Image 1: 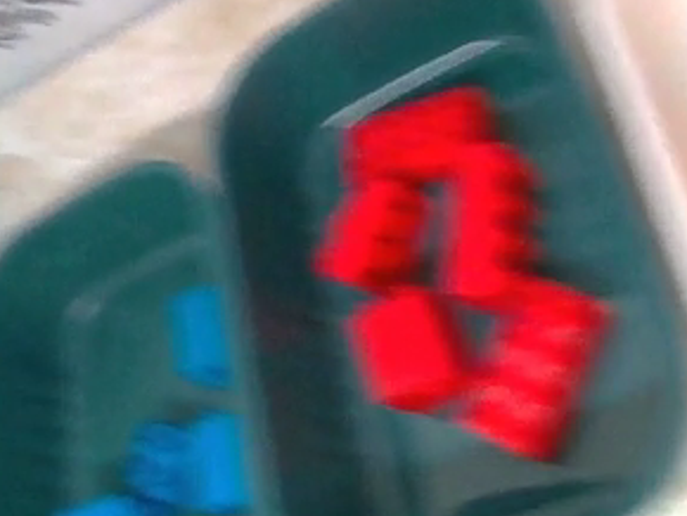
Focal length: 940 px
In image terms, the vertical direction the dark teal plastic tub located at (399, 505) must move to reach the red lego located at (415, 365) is up.
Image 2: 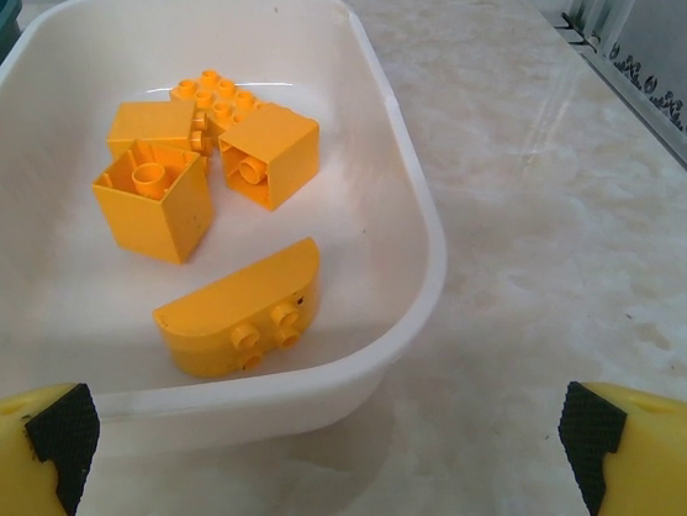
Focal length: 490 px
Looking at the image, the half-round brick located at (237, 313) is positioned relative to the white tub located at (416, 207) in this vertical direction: down.
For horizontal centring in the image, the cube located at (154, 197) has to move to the right.
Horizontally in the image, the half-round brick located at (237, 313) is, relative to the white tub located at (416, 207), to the left.
